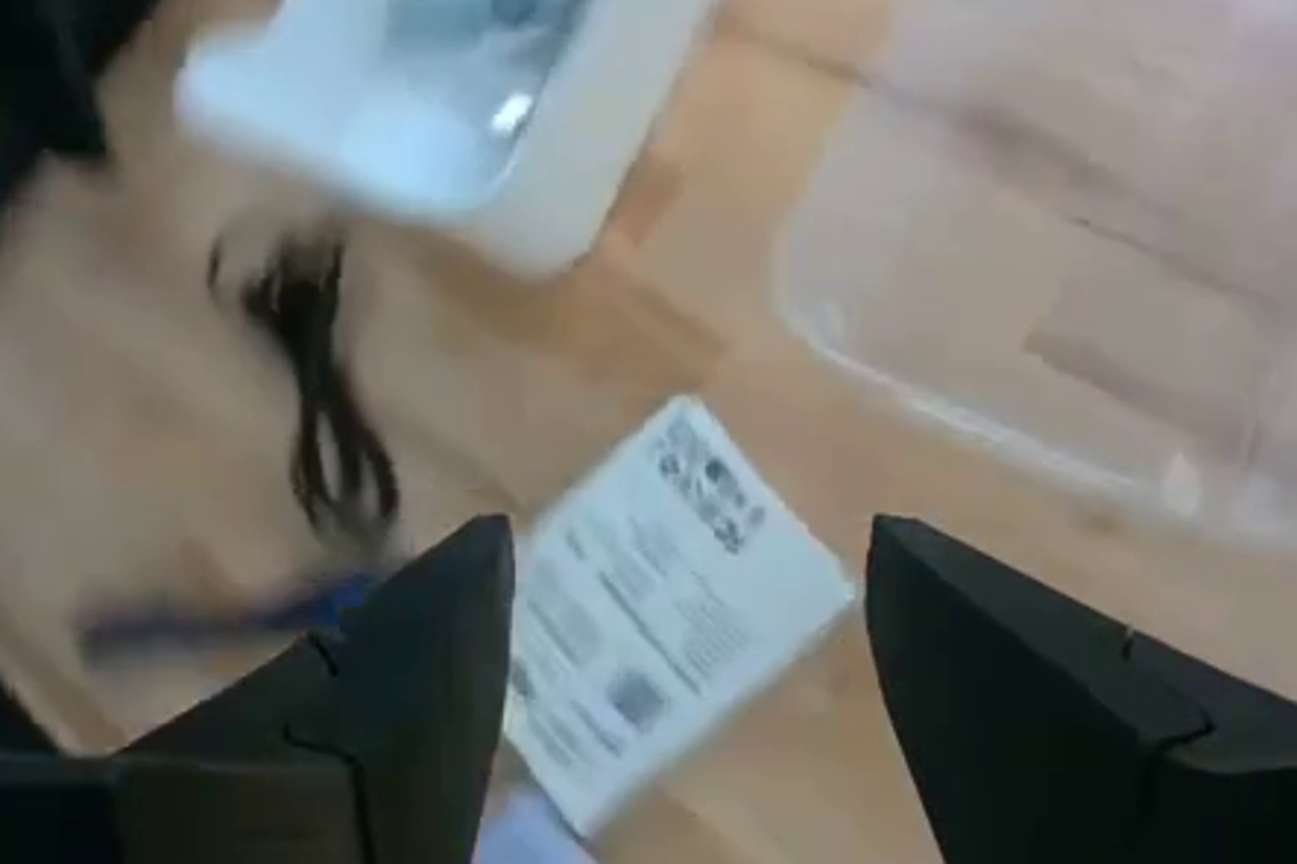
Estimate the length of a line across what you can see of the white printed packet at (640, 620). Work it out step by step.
True span ~ 8.2 cm
Opposite edges: (548, 513), (723, 715)
Span in pixels = sqrt((723 - 548)**2 + (715 - 513)**2) = 267 px
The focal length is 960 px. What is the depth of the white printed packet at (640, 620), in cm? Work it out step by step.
Depth = focal length * true span / span in pixels = 960 * 8.2 / 267 = 29.5 cm
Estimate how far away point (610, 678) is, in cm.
28.8
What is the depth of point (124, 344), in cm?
41.5
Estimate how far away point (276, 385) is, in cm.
38.4
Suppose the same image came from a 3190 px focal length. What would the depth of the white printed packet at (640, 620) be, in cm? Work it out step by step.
Depth = focal length * true span / span in pixels = 3190 * 8.2 / 267 = 98.0 cm
